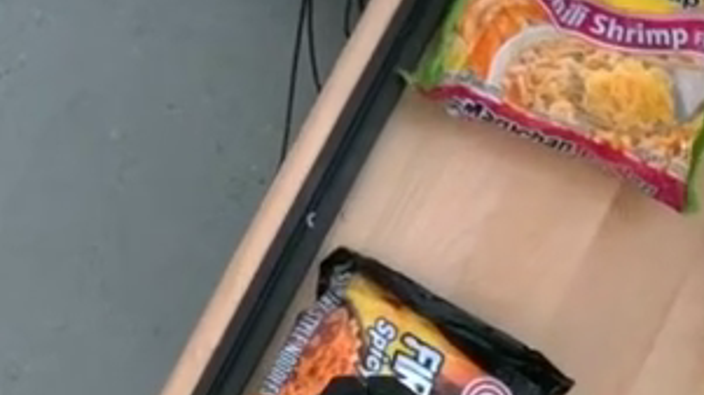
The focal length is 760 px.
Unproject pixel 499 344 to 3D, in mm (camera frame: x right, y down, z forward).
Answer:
(64, 65, 331)

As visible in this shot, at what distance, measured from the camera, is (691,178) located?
1.212 feet

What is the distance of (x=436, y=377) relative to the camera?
321 millimetres

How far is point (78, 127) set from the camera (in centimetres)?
122.5

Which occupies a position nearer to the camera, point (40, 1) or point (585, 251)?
point (585, 251)

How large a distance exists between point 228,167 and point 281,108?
0.127 m

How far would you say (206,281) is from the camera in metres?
1.182

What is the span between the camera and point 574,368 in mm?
357

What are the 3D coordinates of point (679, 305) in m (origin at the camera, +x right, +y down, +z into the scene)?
(0.154, 0.051, 0.363)

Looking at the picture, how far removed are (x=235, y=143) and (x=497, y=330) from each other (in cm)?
93.1

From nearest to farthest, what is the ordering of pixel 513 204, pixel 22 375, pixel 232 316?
pixel 232 316, pixel 513 204, pixel 22 375

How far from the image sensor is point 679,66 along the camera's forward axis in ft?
1.127

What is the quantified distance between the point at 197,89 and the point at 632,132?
38.59 inches

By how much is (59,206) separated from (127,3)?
1.150 ft

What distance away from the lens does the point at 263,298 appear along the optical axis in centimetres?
34.2

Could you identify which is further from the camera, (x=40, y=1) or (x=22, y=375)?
(x=40, y=1)

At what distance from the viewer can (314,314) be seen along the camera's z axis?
0.332m

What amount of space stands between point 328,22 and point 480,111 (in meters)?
0.930

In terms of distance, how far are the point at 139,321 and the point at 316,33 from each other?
539 millimetres

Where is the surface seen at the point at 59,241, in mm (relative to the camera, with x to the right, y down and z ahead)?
(-471, 72, 1193)

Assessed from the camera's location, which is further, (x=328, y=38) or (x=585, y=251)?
(x=328, y=38)

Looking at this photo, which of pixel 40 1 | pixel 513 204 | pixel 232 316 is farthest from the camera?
pixel 40 1

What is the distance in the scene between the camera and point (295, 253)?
13.66 inches
